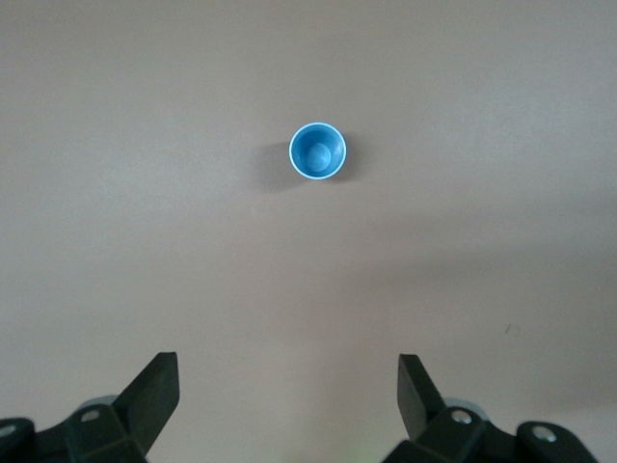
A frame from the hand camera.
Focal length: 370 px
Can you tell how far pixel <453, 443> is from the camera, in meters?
0.096 meters.

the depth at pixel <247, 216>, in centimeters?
63.1 centimeters.

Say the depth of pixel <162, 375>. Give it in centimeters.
13.6 centimeters.

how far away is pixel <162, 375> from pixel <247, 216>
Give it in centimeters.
50.4 centimeters.

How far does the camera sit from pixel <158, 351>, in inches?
25.9 inches.

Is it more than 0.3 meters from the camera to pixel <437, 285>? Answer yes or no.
Yes.

